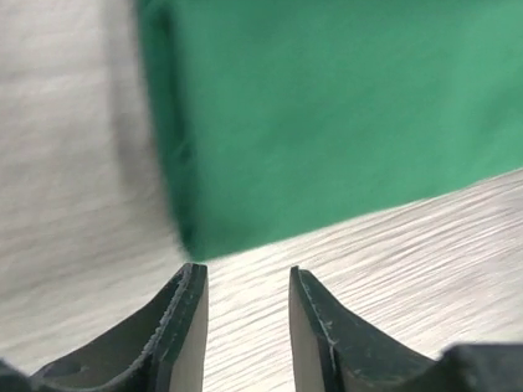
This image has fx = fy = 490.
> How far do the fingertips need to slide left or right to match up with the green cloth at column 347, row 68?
That's 3.3 centimetres to the right.
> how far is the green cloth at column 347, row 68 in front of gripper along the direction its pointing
5.7 centimetres from the fingertips.
